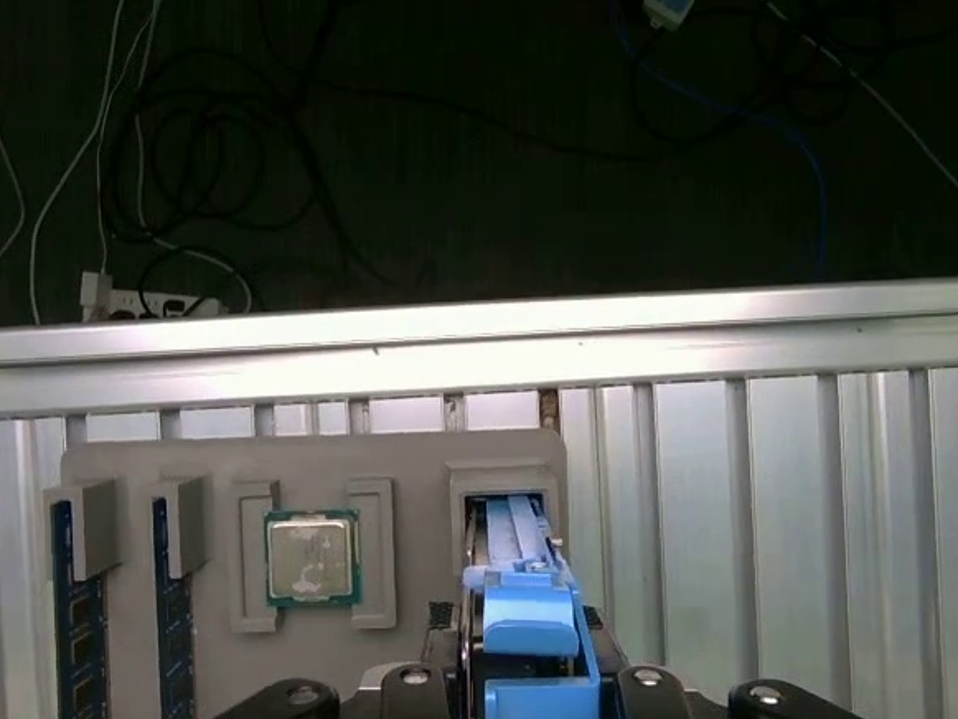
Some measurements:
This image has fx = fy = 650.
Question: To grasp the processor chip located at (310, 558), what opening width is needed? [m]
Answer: 0.036 metres

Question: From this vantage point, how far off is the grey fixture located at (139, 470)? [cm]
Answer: 26.6 centimetres

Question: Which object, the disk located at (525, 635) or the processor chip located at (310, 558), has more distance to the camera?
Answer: the processor chip

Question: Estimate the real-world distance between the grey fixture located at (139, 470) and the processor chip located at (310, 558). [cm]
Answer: 8.1 centimetres

